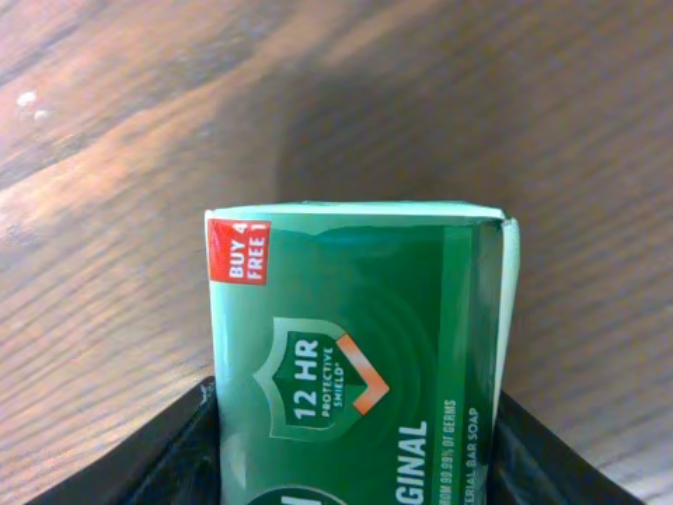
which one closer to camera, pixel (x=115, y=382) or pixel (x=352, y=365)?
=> pixel (x=352, y=365)
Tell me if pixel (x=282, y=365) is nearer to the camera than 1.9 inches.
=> nope
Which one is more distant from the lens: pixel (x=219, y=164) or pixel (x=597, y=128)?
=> pixel (x=219, y=164)
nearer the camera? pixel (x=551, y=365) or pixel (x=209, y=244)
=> pixel (x=209, y=244)
